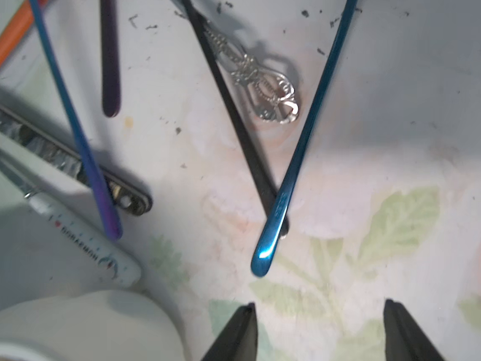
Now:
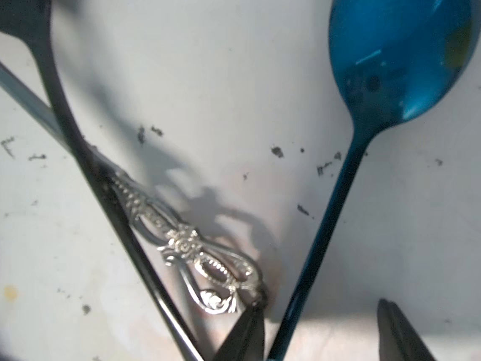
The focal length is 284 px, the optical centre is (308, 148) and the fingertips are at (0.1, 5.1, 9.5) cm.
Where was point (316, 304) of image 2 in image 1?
[328, 115]
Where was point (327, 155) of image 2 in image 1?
[336, 14]
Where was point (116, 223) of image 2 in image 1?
[206, 54]
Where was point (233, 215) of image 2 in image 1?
[276, 58]
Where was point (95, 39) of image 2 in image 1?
out of view
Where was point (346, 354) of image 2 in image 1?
[347, 151]
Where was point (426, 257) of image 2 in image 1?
[399, 78]
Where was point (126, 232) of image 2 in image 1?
[212, 62]
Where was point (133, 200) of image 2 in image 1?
[216, 41]
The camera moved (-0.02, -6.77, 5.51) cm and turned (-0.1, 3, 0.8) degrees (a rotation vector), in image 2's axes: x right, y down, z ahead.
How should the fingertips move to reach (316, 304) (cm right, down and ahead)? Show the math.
Same point in image 1: (328, 115)
Lens distortion: small
Corrected for the turn = (328, 115) rotated by (0.1, -3, -0.8) degrees = (313, 114)
Shift in y = 114 - 304 = -190 px
Pixels from centre = 114 - 148 = -34 px
Depth = (focal length * move down - pixels from centre * move ahead) / shift = (284 * (-6.77) - (-34) * 5.51) / (-190) = (-1922.68 - (-187.34)) / (-190) = -1735.34 / (-190) = 9.1 cm
Right of the camera: about 0.2 cm
Down from the camera: about 4.6 cm
From the fingertips = (right, down, depth) - fingertips = (0.2, 4.6, 9.1) - (0.1, 5.1, 9.5) = (0.1, -0.5, -0.4) cm
Between the fingers? yes
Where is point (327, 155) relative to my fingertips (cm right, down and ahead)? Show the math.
Same point in image 1: (336, 14)
Lens distortion: small, but non-square pixels can throw off triangulation
Depth: about 9.3 cm
Right of the camera = (x - centre x) * depth / focal length = (327 - 308) * 9.3 / 284 = 0.6 cm
Down from the camera = (y - centre y) * depth / focal length = (155 - 148) * 9.3 / 284 = 0.2 cm
From the fingertips = (right, down, depth) - fingertips = (0.6, 0.2, 9.3) - (0.1, 5.1, 9.5) = (0.5, -4.9, -0.2) cm
Between the fingers? no
